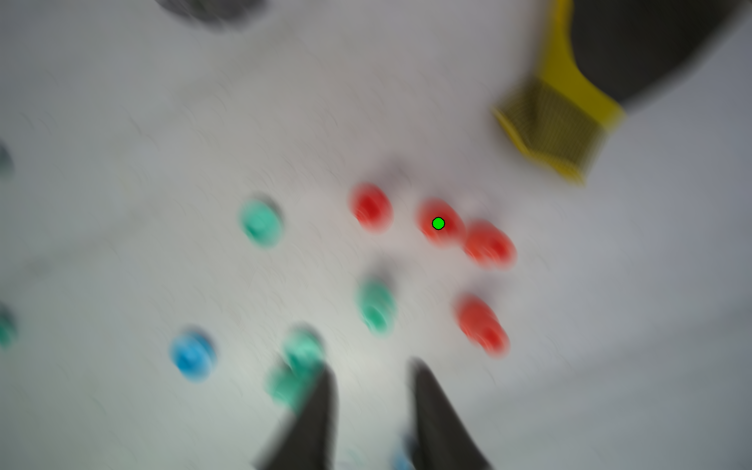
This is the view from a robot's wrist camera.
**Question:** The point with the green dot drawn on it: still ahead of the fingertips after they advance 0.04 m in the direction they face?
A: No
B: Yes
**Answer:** B

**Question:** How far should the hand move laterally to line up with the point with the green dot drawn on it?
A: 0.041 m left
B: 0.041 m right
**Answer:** B

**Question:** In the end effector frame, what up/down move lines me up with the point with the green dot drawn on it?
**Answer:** 0.018 m up.

